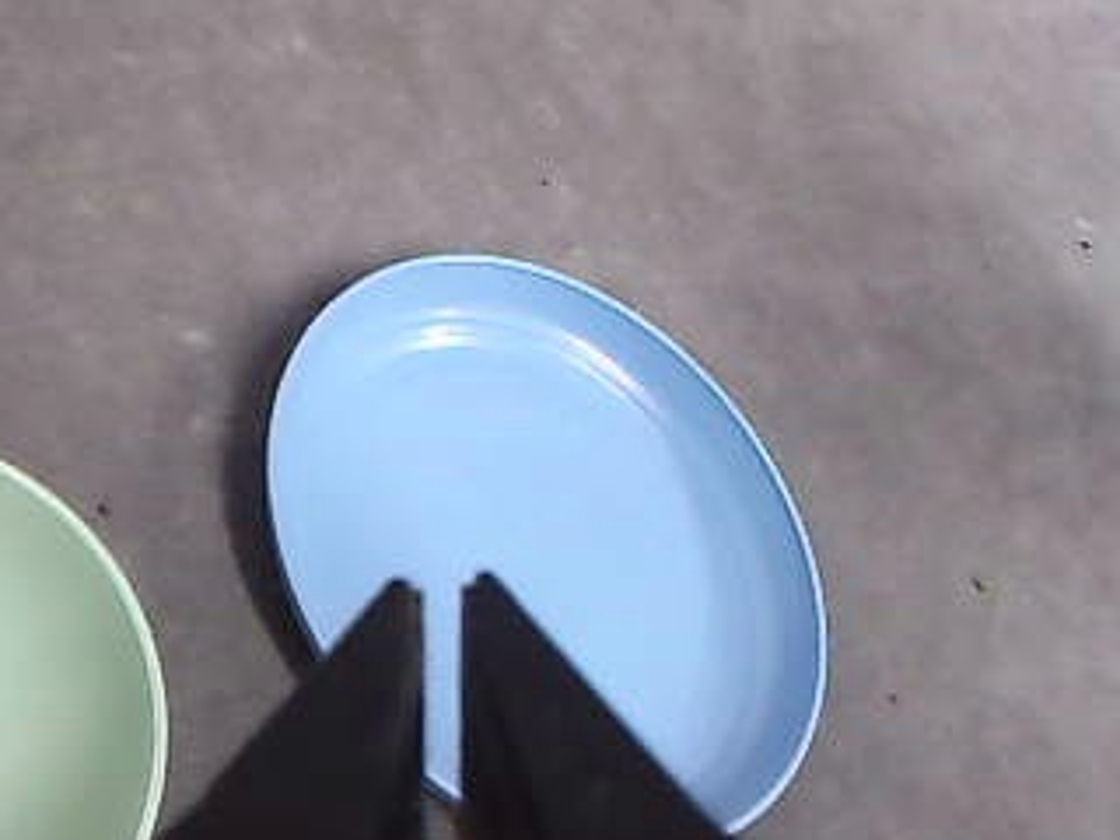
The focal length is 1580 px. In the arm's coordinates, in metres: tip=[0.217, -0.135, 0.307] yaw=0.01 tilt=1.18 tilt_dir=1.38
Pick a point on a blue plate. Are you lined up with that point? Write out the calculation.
Blue plate: at (477, 414)
Going straight down, the gripper lands: below the picture
Error right in the picture ≈ 0.143 m
Error up in the picture ≈ 0.263 m
Picture right, in the arm's axes = (cos(yaw), sin(yaw)) = (cos(0.01), sin(0.01)) = (1.000, 0.010)
Picture up, in the arm's axes = (-sin(yaw), cos(yaw)) = (-0.010, 1.000)
Move = error right × picture right + error up × picture up = 0.143 × (1.000, 0.010) + 0.263 × (-0.010, 1.000) = (0.140, 0.264) m
Goal = tip + move = (0.217, -0.135) + (0.140, 0.264) = (0.357, 0.129) m
Distance to move = √(0.140² + 0.264²) = 0.299 m
Lined up (within 0.02 m)? 0.299 ≥ 0.02, so no
